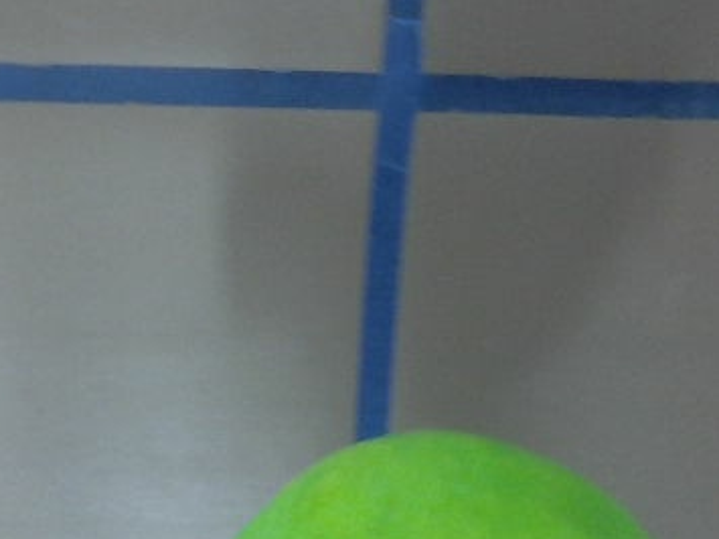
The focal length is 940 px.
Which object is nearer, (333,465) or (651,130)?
(333,465)

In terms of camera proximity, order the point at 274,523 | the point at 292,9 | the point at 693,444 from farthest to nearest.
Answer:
the point at 693,444 → the point at 292,9 → the point at 274,523

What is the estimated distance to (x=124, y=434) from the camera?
274mm

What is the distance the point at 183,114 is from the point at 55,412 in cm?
9.4

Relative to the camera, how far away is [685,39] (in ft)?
0.842

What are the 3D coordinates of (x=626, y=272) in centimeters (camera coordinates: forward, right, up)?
(27.0, 7.7, -0.1)

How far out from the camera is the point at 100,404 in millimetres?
272

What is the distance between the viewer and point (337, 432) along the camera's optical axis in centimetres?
27.6

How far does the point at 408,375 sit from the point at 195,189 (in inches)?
3.17

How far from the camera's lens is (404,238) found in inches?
10.47

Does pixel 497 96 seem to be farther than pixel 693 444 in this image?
No

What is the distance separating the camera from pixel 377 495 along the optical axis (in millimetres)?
159

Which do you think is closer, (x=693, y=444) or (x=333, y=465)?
(x=333, y=465)

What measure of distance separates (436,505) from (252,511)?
5.39 inches

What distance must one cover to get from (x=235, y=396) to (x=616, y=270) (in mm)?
116

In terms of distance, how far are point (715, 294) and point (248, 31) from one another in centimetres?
15.1

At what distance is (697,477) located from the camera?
28.2 centimetres

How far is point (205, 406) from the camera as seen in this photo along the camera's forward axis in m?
0.274

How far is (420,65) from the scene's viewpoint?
10.09 inches

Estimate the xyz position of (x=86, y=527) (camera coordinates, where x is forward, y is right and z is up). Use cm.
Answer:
(28.0, -8.3, -7.8)

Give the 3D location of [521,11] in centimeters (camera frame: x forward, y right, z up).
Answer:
(25.4, 4.3, 6.8)

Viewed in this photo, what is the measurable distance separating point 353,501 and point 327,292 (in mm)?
115

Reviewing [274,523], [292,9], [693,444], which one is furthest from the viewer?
[693,444]
